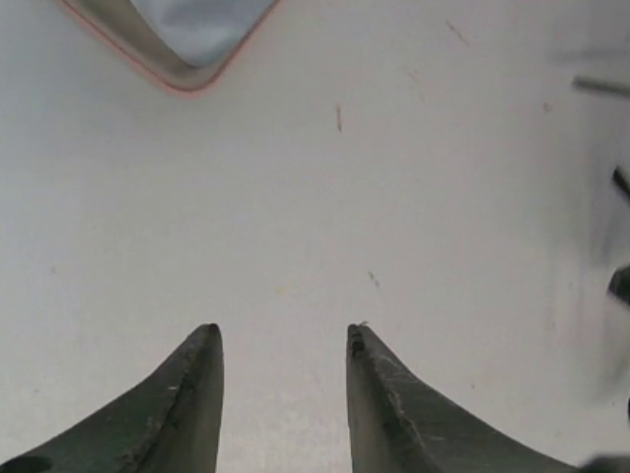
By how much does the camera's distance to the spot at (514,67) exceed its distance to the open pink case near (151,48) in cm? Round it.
7cm.
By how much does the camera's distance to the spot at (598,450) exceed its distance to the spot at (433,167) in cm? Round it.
5cm.
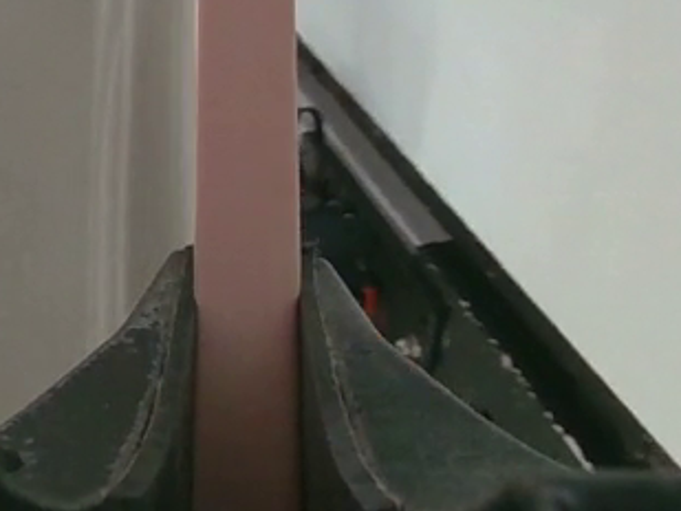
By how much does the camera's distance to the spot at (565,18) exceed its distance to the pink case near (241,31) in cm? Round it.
26cm.
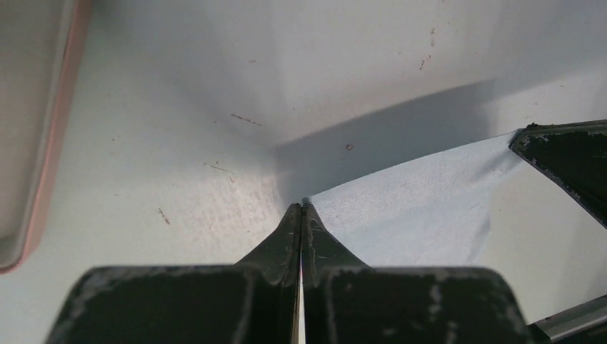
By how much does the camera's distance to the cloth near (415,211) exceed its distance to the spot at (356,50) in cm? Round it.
4cm.
